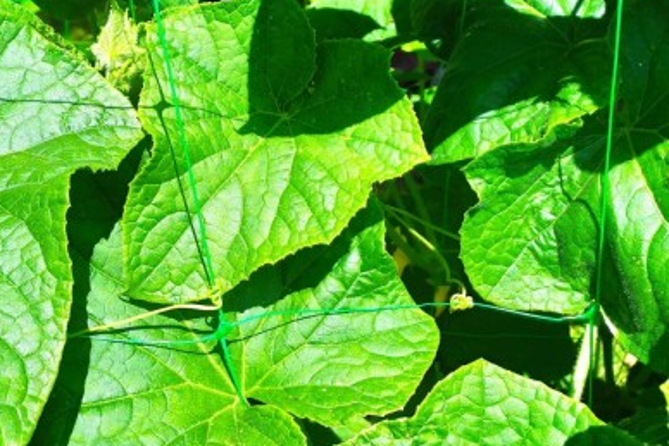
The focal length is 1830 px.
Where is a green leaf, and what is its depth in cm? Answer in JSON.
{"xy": [256, 143], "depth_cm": 71.3}
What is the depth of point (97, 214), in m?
0.721
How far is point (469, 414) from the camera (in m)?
0.688
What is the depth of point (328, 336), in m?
0.721
